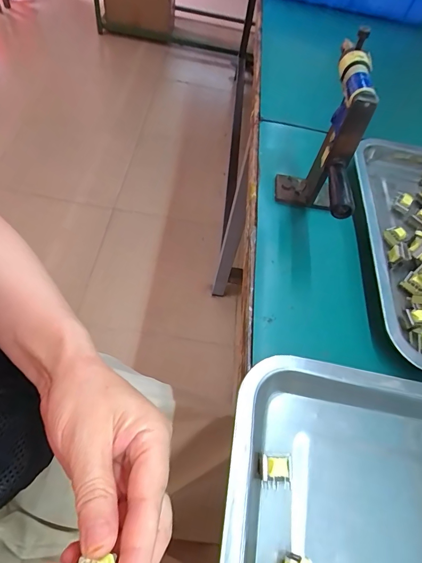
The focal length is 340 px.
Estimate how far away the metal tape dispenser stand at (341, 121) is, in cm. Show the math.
Edges: (360, 27), (319, 209)
Physical span ~ 17.6 cm
Apparent span = sqrt((360 - 319)**2 + (209 - 27)**2) = 187 px
Distance = focal length * physical span / apparent span = 340 * 17.6 / 187 = 32.0 cm
